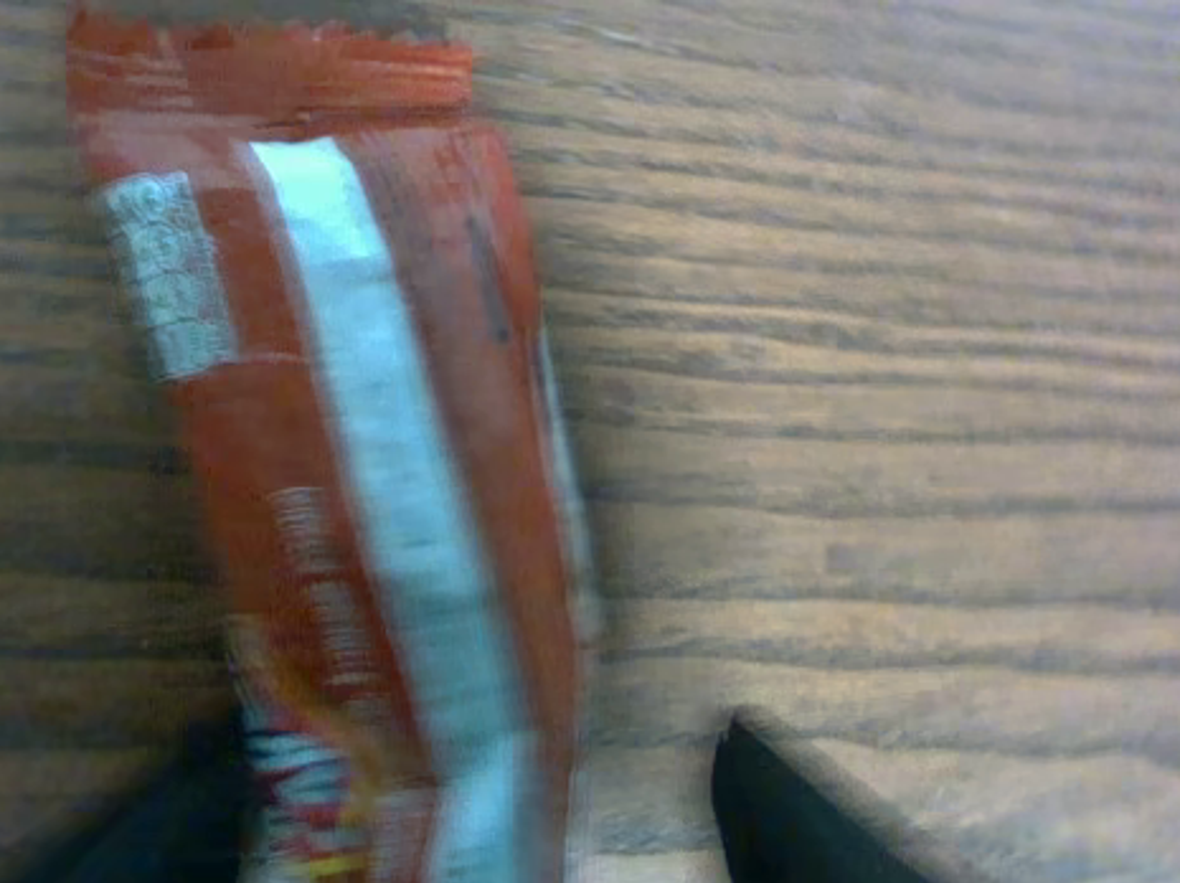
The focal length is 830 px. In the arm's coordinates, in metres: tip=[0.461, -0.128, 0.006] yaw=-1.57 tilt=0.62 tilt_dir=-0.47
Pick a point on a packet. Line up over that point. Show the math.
Packet: pixel (300, 173)
Spot straight below the gripper: (469, 749)
Error right in the image ≈ -0.022 m
Error up in the image ≈ 0.060 m
Image right, in the arm's axes = (cos(yaw), sin(yaw)) = (cos(-1.57), sin(-1.57)) = (0.001, -1.000)
Image up, in the arm's axes = (-sin(yaw), cos(yaw)) = (1.000, 0.001)
Move = error right × image right + error up × image up = -0.022 × (0.001, -1.000) + 0.060 × (1.000, 0.001) = (0.060, 0.022) m
New position = tip + move = (0.461, -0.128) + (0.060, 0.022) = (0.521, -0.106) m
Distance to move = √(0.060² + 0.022²) = 0.064 m
Already lined up (within 0.02 m)? 0.064 ≥ 0.02, so no
